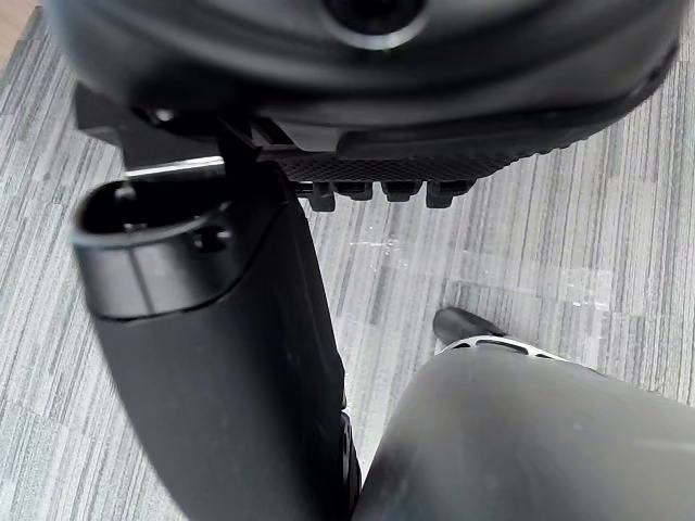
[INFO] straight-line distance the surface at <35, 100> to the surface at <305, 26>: 1.184 meters.
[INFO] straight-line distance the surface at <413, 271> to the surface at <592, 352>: 0.311 meters.
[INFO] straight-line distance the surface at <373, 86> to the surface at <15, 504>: 1.122 meters.
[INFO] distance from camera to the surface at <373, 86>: 0.043 meters.
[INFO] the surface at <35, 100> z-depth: 0.819 meters.
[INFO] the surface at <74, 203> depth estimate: 0.742 meters.
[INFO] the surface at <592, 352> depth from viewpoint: 0.526 meters.
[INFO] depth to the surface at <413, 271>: 0.597 meters.
